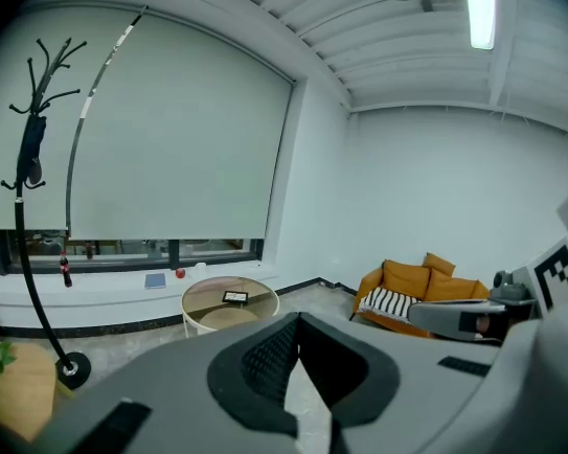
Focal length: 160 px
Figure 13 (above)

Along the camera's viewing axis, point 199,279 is 1.17 m out.
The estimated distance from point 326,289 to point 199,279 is 1.69 m.
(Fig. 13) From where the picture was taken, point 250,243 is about 1.94 m away.
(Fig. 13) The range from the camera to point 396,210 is 1.67 m.
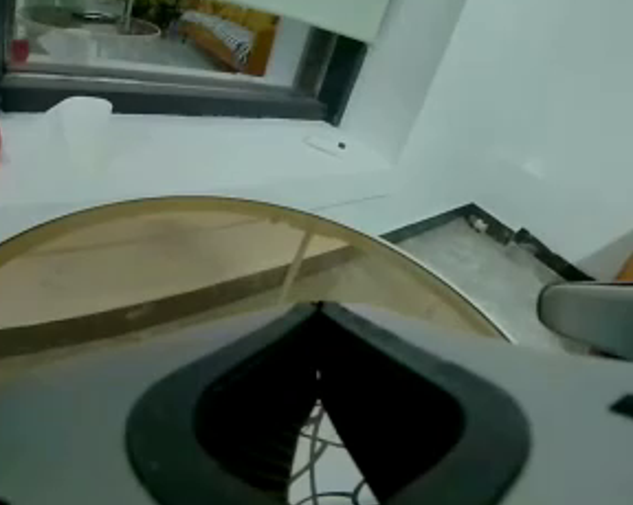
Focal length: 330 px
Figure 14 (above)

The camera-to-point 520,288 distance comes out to 1.33 m.
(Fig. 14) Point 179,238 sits 0.39 m from the camera.
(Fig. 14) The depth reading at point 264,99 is 0.81 m.
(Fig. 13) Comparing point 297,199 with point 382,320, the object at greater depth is point 297,199.
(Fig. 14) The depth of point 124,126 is 0.57 m.
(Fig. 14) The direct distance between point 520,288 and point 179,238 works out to 1.40 m.
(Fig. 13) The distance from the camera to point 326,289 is 2.13 m.
